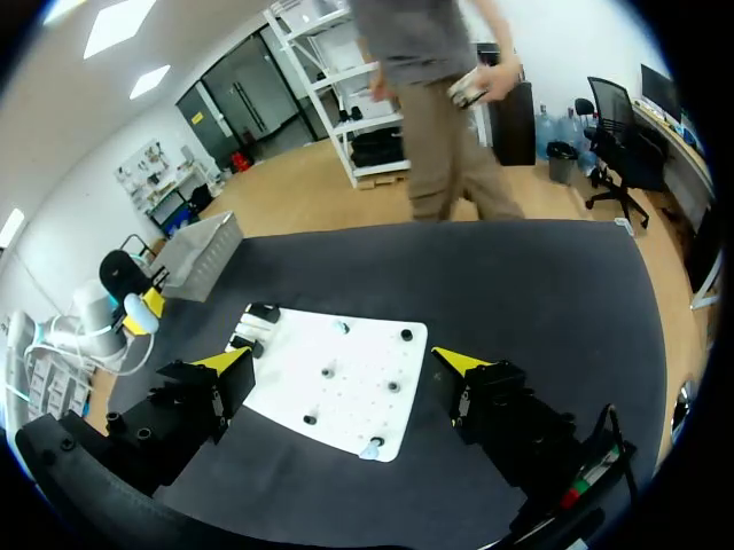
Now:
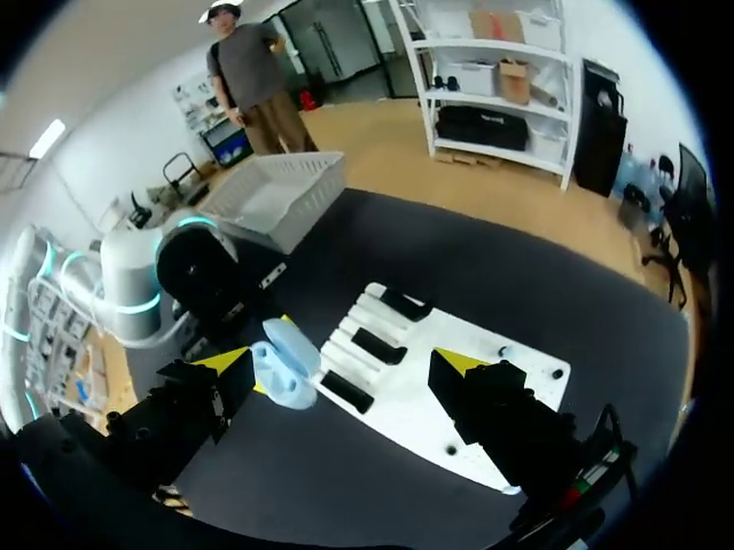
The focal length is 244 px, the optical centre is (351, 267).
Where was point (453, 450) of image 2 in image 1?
[312, 422]
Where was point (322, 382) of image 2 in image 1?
hidden
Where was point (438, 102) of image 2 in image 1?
[351, 134]
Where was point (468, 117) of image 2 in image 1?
[378, 140]
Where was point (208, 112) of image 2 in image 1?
[150, 190]
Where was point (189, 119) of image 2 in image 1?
[135, 199]
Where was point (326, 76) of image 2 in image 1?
[254, 133]
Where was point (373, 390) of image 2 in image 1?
hidden
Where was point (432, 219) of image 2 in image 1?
[298, 243]
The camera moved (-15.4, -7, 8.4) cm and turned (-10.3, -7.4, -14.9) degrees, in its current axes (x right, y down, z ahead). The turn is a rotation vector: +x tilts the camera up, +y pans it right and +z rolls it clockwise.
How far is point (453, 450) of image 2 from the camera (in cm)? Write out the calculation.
Same point in image 1: (312, 422)
Lens distortion: too large to triangulate
Estimated depth ~ 17.9 cm
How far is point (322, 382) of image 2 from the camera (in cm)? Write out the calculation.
Same point in image 1: hidden, so can't triangulate
Estimated depth ~ 24.6 cm
